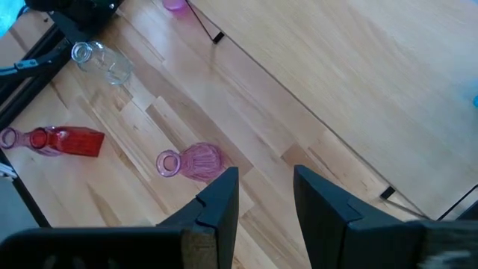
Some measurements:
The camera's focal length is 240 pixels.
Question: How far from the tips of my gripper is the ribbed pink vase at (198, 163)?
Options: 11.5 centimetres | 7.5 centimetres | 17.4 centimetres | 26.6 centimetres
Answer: 26.6 centimetres

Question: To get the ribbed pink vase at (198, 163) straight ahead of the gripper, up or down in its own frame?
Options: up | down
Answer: down

